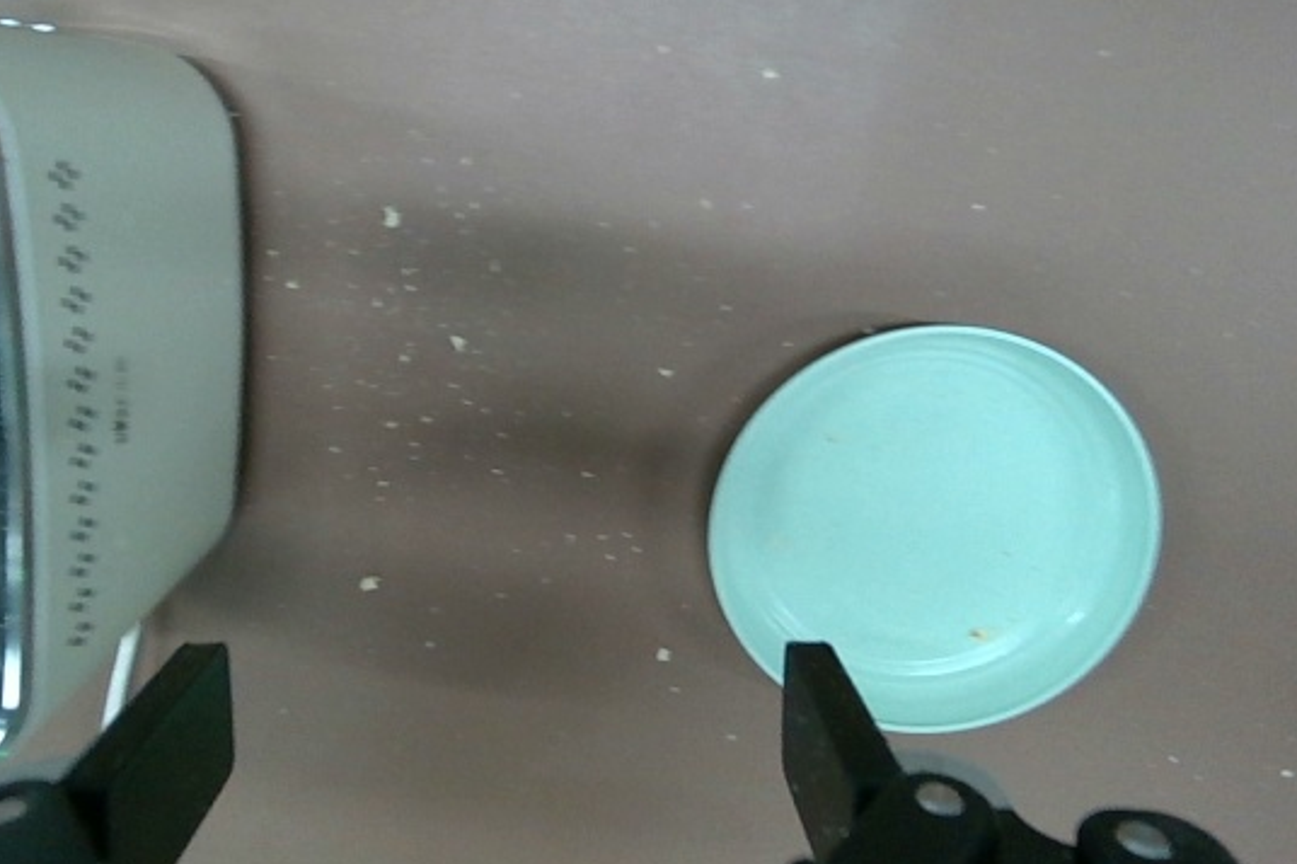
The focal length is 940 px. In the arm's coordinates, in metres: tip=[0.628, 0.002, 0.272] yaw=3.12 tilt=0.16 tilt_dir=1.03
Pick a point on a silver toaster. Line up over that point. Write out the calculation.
Silver toaster: pixel (100, 373)
Where the gripper would land: (595, 305)
Error right in the picture ≈ -0.159 m
Error up in the picture ≈ 0.008 m (as if seen from straight overhead; perspective puts the point's pixel below the landing spot)
Picture right, in the arm's axes = (cos(yaw), sin(yaw)) = (cos(3.12), sin(3.12)) = (-1.000, 0.022)
Picture up, in the arm's axes = (-sin(yaw), cos(yaw)) = (-0.022, -1.000)
Move = error right × picture right + error up × picture up = -0.159 × (-1.000, 0.022) + 0.008 × (-0.022, -1.000) = (0.159, -0.011) m
Target = tip + move = (0.628, 0.002) + (0.159, -0.011) = (0.787, -0.009) m
Length of the move = √(0.159² + (-0.011)²) = 0.159 m
Already lined up (within 0.02 m)? 0.159 ≥ 0.02, so no
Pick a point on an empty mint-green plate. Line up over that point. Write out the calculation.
Empty mint-green plate: pixel (935, 528)
Where the gripper would land: (595, 305)
Error right in the picture ≈ 0.160 m
Error up in the picture ≈ -0.108 m
Picture right, in the arm's axes = (cos(yaw), sin(yaw)) = (cos(3.12), sin(3.12)) = (-1.000, 0.022)
Picture up, in the arm's axes = (-sin(yaw), cos(yaw)) = (-0.022, -1.000)
Move = error right × picture right + error up × picture up = 0.160 × (-1.000, 0.022) + (-0.108) × (-0.022, -1.000) = (-0.158, 0.112) m
Target = tip + move = (0.628, 0.002) + (-0.158, 0.112) = (0.470, 0.114) m
Length of the move = √((-0.158)² + 0.112²) = 0.194 m
Already lined up (within 0.02 m)? 0.194 ≥ 0.02, so no
